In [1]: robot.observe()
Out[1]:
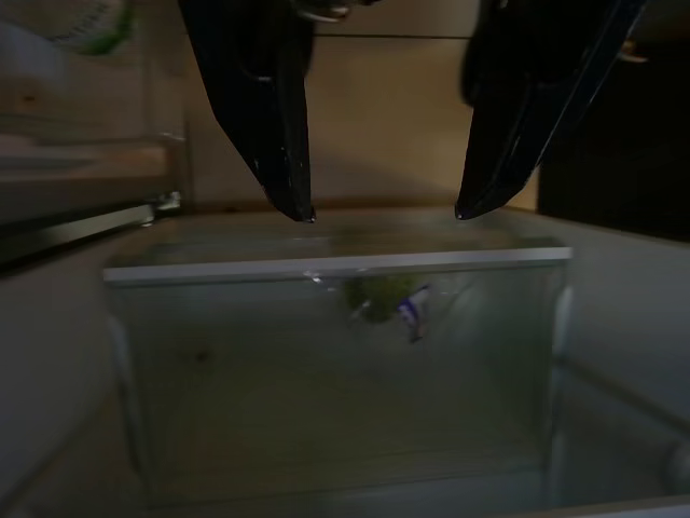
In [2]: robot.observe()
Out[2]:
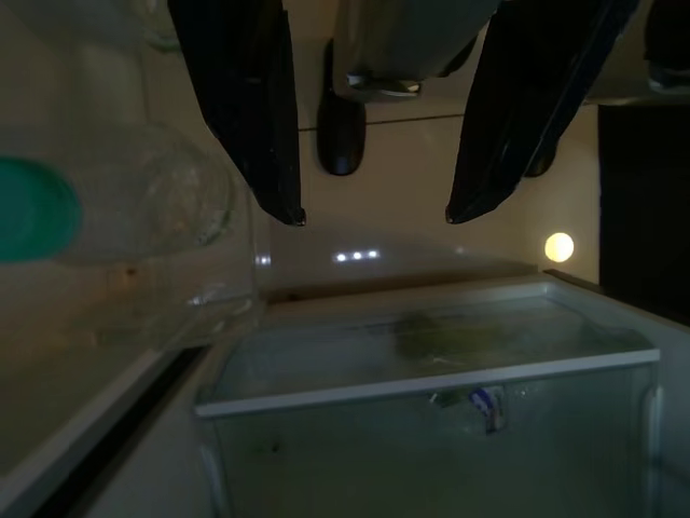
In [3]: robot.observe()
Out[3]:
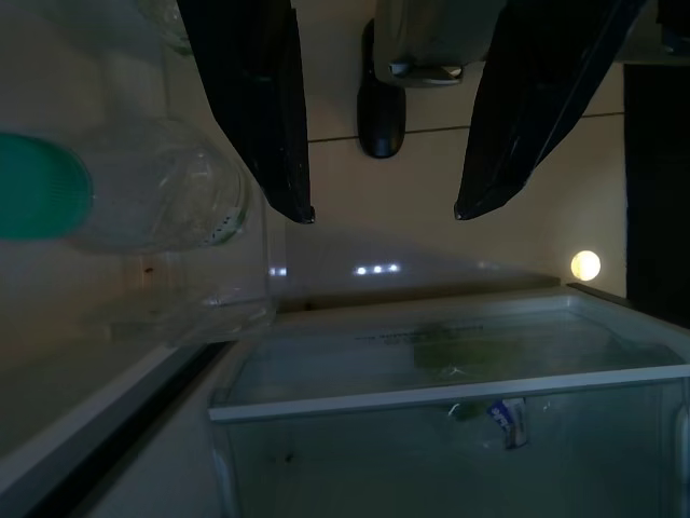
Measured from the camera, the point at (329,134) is 26 in away.
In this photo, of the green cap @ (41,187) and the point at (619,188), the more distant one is the point at (619,188).
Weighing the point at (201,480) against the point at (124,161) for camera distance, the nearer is the point at (124,161).
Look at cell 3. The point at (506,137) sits 3 in from the camera.
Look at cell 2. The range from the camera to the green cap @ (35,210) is 5 in.
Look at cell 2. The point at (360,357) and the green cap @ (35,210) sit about 16 in from each other.
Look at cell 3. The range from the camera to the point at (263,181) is 3 in.
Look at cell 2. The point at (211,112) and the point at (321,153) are 24 in apart.
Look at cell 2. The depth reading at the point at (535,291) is 25 in.
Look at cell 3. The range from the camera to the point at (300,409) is 16 in.
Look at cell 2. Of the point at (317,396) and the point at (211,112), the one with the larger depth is the point at (317,396).
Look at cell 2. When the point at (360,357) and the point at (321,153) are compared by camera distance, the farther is the point at (321,153).
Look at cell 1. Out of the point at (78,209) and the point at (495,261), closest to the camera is the point at (78,209).
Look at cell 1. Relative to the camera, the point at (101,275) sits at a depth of 16 in.
